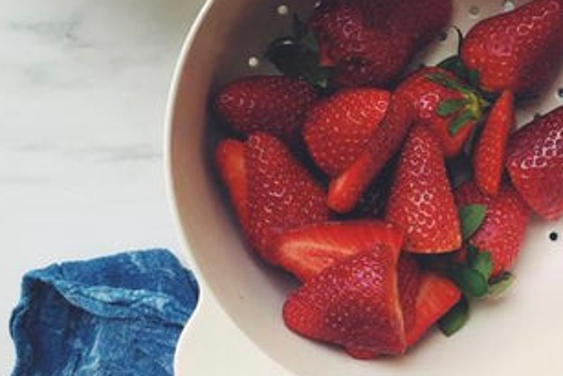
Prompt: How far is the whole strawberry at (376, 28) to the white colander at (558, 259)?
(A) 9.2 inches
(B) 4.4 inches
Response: B

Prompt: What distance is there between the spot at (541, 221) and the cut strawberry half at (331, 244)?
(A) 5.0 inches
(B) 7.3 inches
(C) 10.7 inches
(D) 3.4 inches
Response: D

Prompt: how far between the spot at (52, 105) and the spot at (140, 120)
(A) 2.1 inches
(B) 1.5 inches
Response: B

